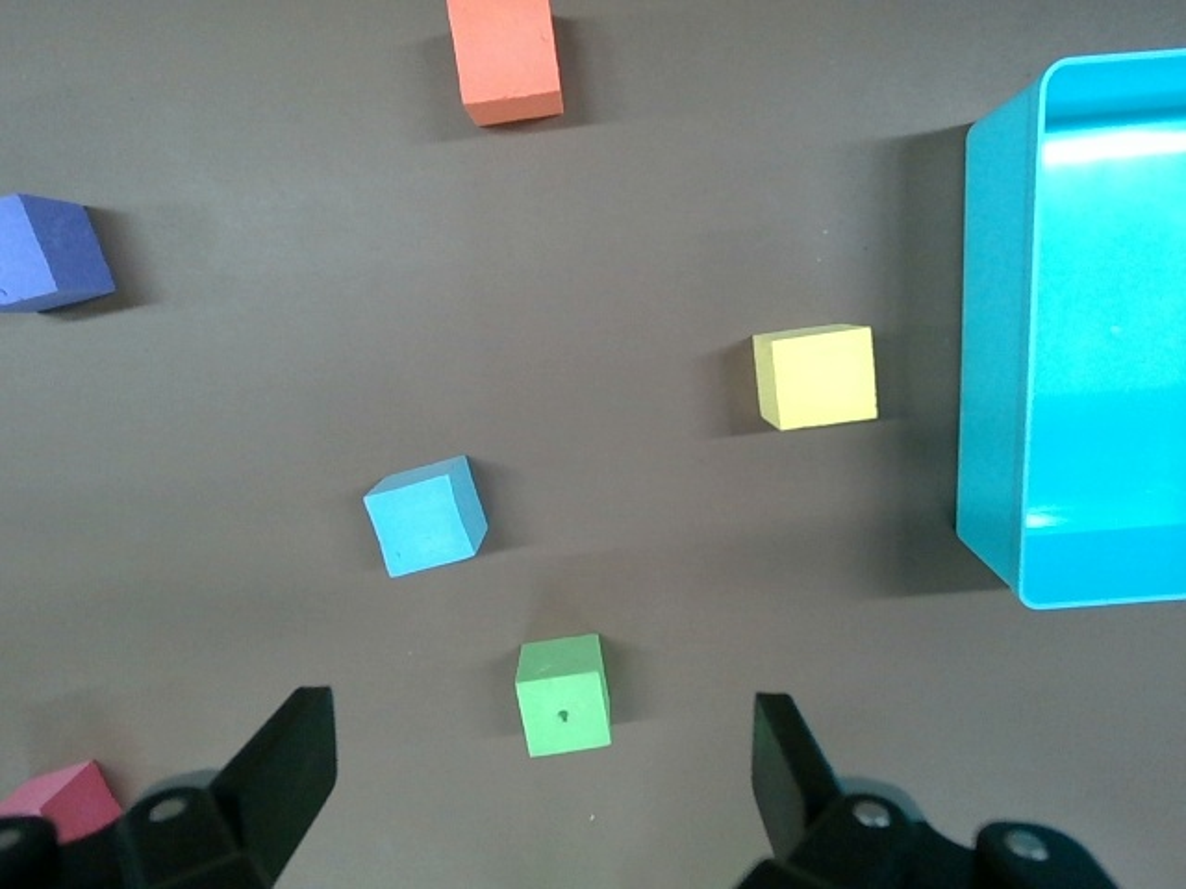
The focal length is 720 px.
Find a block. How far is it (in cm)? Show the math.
Location: (818, 380)
Opposite edges: (758, 383), (874, 369)
Size in the image = √((874 - 758)² + (383 - 369)²) = 117 px
Actual size ≈ 7.5 cm
Depth = focal length · actual size / size in the image = 720 · 7.5 / 117 = 46.2 cm
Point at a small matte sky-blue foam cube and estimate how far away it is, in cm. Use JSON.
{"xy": [427, 510], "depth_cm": 47.8}
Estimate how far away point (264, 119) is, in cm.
48.7
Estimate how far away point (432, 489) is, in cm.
47.6
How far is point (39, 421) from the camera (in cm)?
53.0
